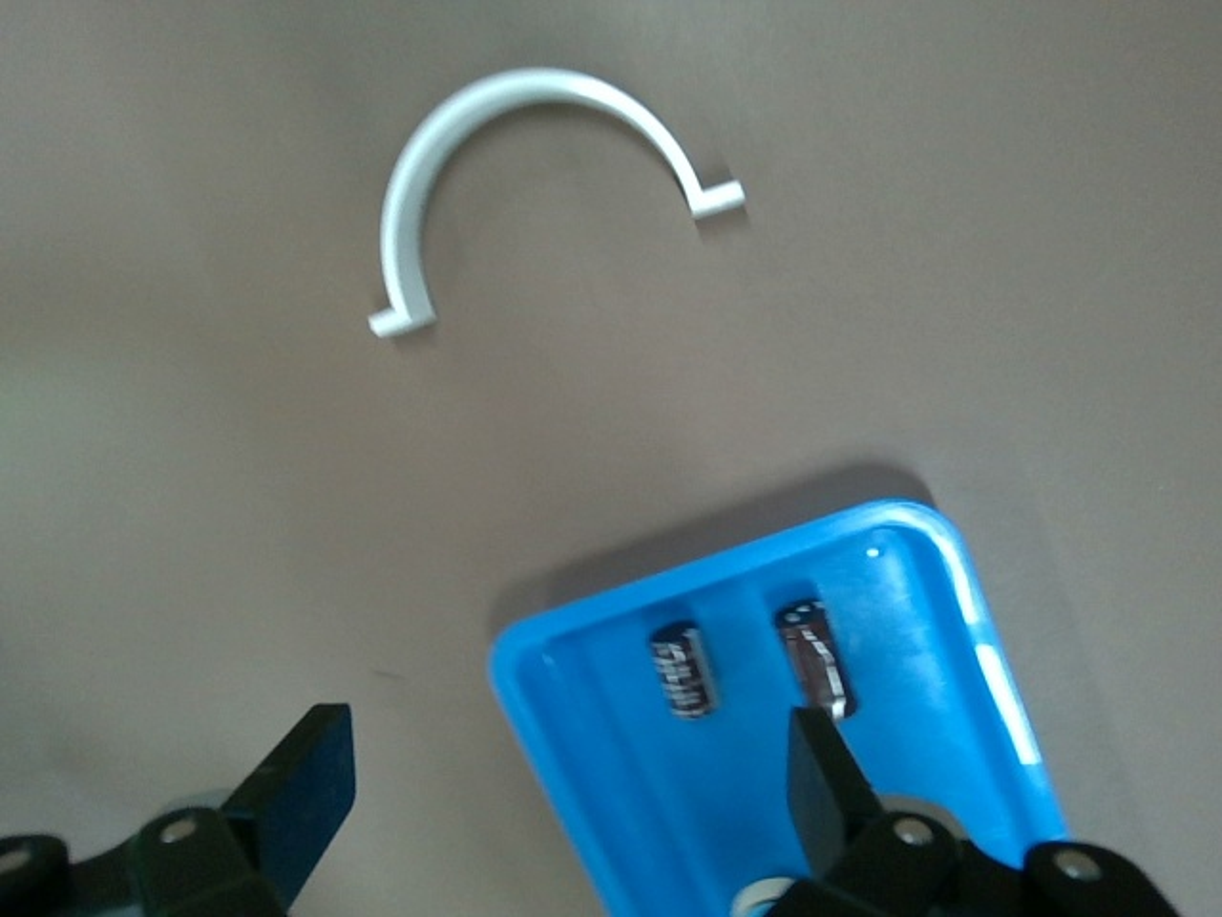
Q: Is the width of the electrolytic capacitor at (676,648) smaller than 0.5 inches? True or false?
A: false
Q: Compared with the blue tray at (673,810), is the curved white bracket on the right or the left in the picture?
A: left
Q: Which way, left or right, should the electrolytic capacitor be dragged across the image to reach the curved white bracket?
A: left
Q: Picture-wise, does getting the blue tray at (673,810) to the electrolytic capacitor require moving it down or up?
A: up
